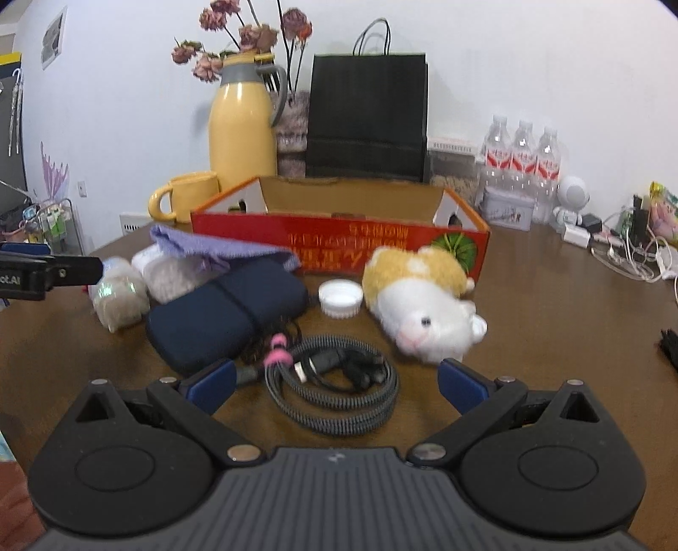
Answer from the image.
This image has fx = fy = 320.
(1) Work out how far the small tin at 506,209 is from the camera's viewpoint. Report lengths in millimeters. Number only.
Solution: 549
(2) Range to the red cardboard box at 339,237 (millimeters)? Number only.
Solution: 318
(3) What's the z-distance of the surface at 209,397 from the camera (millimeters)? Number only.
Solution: 102
